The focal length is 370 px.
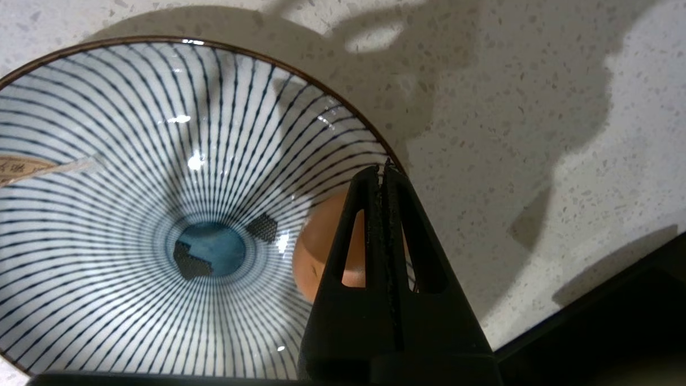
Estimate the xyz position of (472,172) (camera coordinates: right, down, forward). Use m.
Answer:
(0.063, -0.010, 0.177)

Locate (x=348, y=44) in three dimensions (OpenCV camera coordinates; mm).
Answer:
(2, -59, 146)

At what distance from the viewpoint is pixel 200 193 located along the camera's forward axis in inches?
6.26

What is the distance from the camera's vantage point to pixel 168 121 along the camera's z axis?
0.141 metres

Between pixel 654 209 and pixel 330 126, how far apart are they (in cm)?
19.2

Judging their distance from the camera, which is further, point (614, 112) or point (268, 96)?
point (614, 112)

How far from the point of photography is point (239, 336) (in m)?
0.189

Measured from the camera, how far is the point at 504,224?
0.192 m

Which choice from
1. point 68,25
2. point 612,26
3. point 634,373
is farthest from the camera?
point 634,373

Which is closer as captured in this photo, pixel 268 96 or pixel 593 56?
pixel 268 96

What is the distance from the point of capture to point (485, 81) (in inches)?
6.27

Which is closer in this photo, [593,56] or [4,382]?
[593,56]

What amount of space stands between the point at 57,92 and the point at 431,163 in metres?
0.148

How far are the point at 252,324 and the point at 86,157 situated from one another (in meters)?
0.108

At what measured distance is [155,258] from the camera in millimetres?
169

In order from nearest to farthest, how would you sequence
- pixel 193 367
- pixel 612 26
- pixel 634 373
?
pixel 612 26
pixel 193 367
pixel 634 373

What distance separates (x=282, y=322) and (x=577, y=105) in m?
0.180

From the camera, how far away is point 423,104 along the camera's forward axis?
0.160 meters

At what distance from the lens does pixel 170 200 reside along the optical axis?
158 millimetres

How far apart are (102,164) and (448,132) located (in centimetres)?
14.7

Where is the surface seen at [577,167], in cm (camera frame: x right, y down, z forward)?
(11.9, -1.3, 18.4)

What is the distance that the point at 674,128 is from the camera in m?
0.182

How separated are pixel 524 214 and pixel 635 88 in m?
0.077
